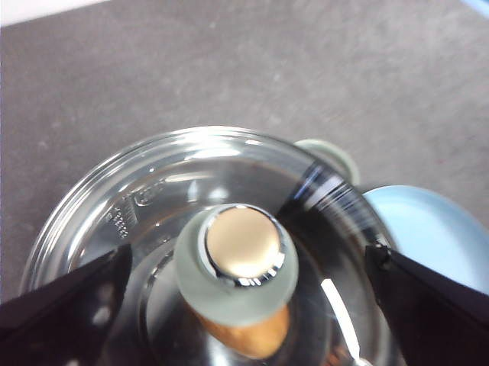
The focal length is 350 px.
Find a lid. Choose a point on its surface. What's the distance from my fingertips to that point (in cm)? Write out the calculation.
Where the fingertips would meet: pixel (250, 253), depth ≈ 13.3 cm
Lid: pixel (138, 200), depth ≈ 26.6 cm
Forward = object depth - fingertip depth = 26.6 - 13.3 = 13.3 cm
Right of the fingertips ≈ -8.5 cm
Down from the fingertips ≈ -1.4 cm
Total distance = sqrt(forward^2 + right^2 + down^2) = sqrt(13.3^2 + (-8.5)^2 + (-1.4)^2) = 15.8 cm
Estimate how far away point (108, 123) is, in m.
0.444
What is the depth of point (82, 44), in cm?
51.2
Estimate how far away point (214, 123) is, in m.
0.472
